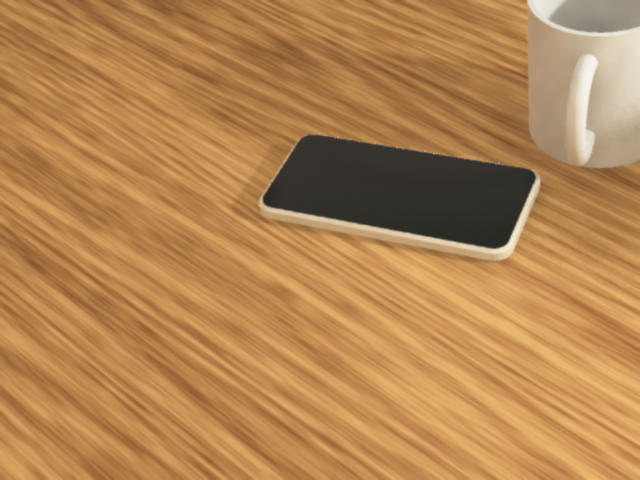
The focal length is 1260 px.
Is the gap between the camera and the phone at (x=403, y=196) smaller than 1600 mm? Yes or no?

Yes.

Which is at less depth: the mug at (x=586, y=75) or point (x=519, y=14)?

Going with the mug at (x=586, y=75).

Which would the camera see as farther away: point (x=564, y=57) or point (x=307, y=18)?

Point (x=307, y=18) is further.

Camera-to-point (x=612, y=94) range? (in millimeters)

About 652 mm from the camera.

